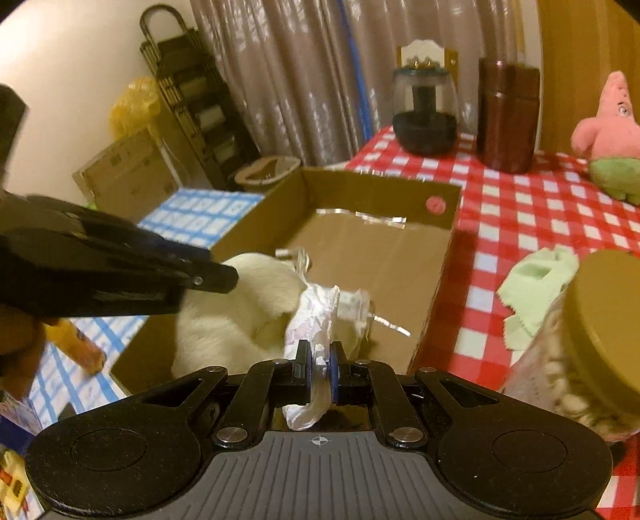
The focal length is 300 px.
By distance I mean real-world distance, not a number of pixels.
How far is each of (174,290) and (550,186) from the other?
0.533 metres

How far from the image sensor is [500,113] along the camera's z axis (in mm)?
364

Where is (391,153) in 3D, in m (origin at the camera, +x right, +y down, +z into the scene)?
(0.136, -0.232, 0.521)

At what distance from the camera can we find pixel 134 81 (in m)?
1.310

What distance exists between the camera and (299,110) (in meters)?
1.672

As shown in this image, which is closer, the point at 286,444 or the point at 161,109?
the point at 286,444

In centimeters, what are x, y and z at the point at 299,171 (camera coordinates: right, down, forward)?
(-2.8, -14.3, 39.0)

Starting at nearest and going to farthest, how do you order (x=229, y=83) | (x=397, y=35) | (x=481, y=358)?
(x=481, y=358), (x=397, y=35), (x=229, y=83)

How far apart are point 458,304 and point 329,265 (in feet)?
0.489

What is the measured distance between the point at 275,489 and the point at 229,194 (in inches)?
50.47

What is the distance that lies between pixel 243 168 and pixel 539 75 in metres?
2.048

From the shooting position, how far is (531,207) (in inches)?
13.74

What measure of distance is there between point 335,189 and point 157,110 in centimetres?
161.5

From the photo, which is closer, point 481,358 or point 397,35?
point 481,358

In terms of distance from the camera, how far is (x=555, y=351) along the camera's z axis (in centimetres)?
11.0

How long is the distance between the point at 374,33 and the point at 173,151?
1366mm

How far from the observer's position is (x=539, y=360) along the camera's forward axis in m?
0.124

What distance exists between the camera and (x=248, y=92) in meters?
1.746

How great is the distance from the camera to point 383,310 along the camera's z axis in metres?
0.280

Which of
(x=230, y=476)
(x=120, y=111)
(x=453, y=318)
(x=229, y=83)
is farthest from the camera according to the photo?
(x=229, y=83)

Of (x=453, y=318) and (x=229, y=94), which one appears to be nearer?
(x=453, y=318)

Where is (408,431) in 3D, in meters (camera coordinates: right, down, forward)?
(0.021, 0.036, 0.061)

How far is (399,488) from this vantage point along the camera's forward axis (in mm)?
44
